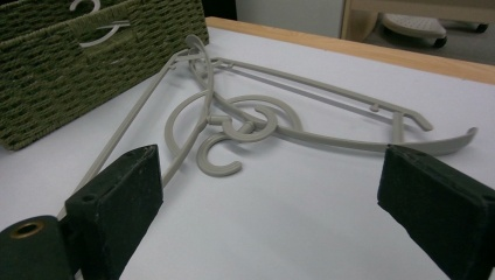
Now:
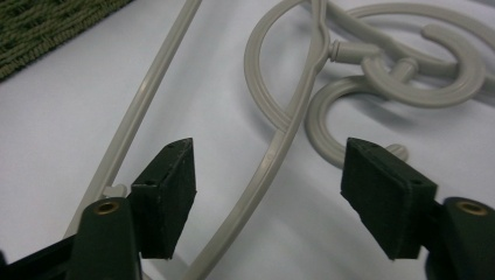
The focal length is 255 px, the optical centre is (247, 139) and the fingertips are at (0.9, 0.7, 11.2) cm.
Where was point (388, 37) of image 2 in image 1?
[241, 112]
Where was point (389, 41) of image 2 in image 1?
[241, 113]
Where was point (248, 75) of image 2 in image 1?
[166, 135]
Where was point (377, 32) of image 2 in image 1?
[237, 109]
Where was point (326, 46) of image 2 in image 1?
[205, 117]
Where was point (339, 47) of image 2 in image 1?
[211, 117]
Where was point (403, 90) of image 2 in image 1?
[239, 135]
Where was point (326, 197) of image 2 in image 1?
[202, 191]
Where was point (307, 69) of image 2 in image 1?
[194, 128]
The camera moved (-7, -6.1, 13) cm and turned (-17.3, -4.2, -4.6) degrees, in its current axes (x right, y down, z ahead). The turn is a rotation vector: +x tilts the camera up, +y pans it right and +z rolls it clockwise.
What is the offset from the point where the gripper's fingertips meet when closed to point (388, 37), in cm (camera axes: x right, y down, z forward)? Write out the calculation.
Same point in image 1: (241, 112)
Lens distortion: small
Corrected for the turn = (241, 112) rotated by (17.3, 4.2, 4.6) degrees = (266, 29)
Disparity in x = 266 - 388 = -122 px
Pixels from centre = 266 - 247 = 19 px
Depth = (focal length · move right - pixels from centre · move ahead) / disparity = (255 · (-7) - 19 · 13) / (-122) = (-1785 - 247) / (-122) = -2032 / (-122) = 16.7 cm
Right of the camera = (x - centre x) · depth / focal length = (388 - 247) · 16.7 / 255 = 9.2 cm
Down from the camera = (y - centre y) · depth / focal length = (37 - 139) · 16.7 / 255 = -6.7 cm
Offset = (right, down, depth) - fingertips = (9.2, -6.7, 16.7) - (0.9, 0.7, 11.2) = (8.3, -7.4, 5.5) cm
Between the fingers? no
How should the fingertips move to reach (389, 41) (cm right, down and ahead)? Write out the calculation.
Same point in image 1: (241, 113)
Lens distortion: small
Corrected for the turn = (241, 113) rotated by (17.3, 4.2, 4.6) degrees = (266, 30)
Disparity in x = 266 - 389 = -123 px
Pixels from centre = 266 - 247 = 19 px
Depth = (focal length · move right - pixels from centre · move ahead) / disparity = (255 · (-7) - 19 · 13) / (-123) = (-1785 - 247) / (-123) = -2032 / (-123) = 16.5 cm
Right of the camera = (x - centre x) · depth / focal length = (389 - 247) · 16.5 / 255 = 9.2 cm
Down from the camera = (y - centre y) · depth / focal length = (41 - 139) · 16.5 / 255 = -6.3 cm
Offset = (right, down, depth) - fingertips = (9.2, -6.3, 16.5) - (0.9, 0.7, 11.2) = (8.3, -7.0, 5.3) cm
Between the fingers? no
